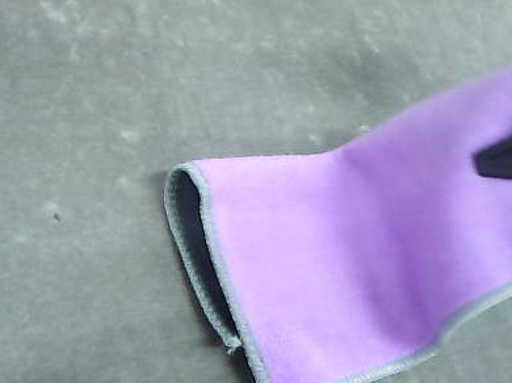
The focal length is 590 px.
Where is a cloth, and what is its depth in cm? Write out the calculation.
Location: (336, 262)
Edges: (346, 145), (426, 357)
Size in pixels = √((426 − 346)² + (357 − 145)²) = 227 px
True size ≈ 12.7 cm
Depth = focal length × true size / size in pixels = 590 × 12.7 / 227 = 33.0 cm
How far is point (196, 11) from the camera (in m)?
0.402
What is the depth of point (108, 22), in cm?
36.4
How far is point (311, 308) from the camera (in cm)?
30.7
